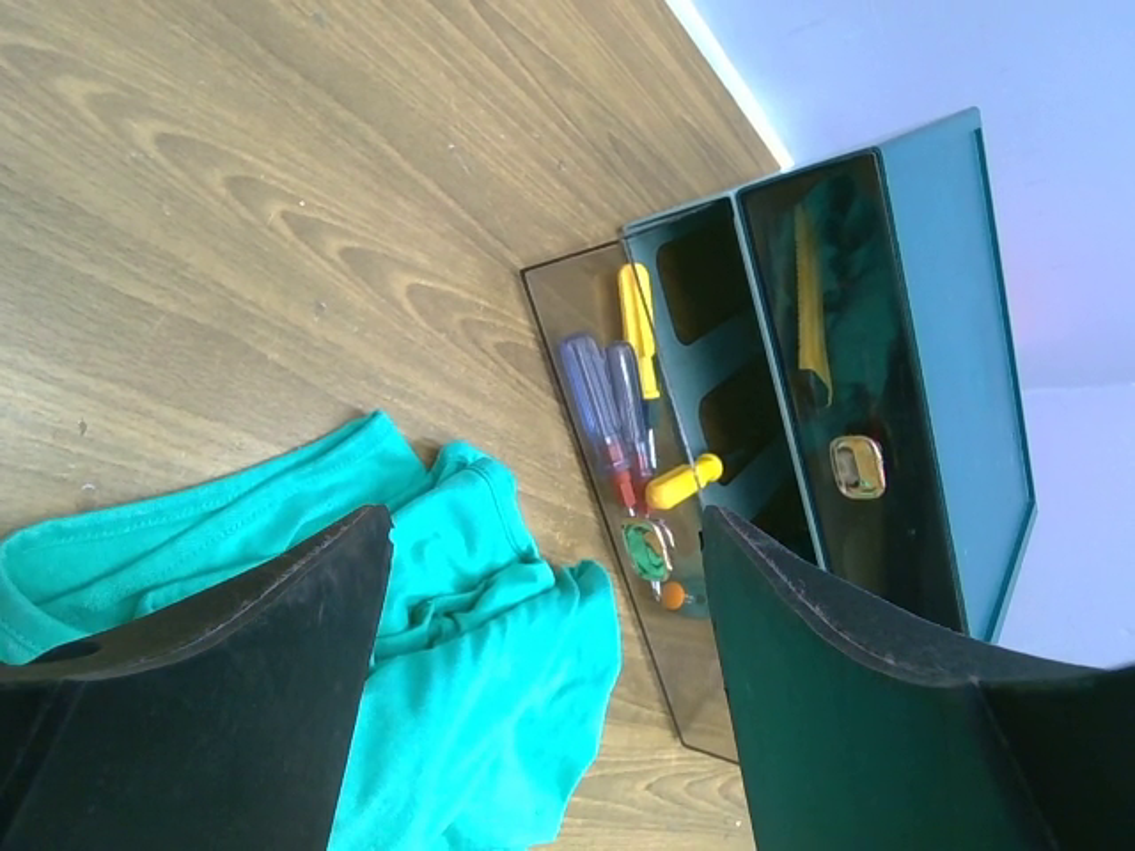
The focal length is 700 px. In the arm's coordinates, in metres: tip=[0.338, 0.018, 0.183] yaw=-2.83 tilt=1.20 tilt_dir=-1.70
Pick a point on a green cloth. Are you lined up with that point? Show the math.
Green cloth: pixel (493, 665)
Spot straight below the gripper: (238, 521)
Gap right in the picture ≈ 0.082 m
Gap up in the picture ≈ -0.057 m
Picture right, in the arm's axes = (cos(yaw), sin(yaw)) = (cos(-2.83), sin(-2.83)) = (-0.952, -0.307)
Picture up, in the arm's axes = (-sin(yaw), cos(yaw)) = (0.307, -0.952)
Move = gap right × picture right + gap up × picture up = 0.082 × (-0.952, -0.307) + (-0.057) × (0.307, -0.952) = (-0.096, 0.029) m
New position = tip + move = (0.338, 0.018) + (-0.096, 0.029) = (0.242, 0.047) m
Length of the move = √((-0.096)² + 0.029²) = 0.100 m
Lined up (within 0.02 m)? 0.100 ≥ 0.02, so no
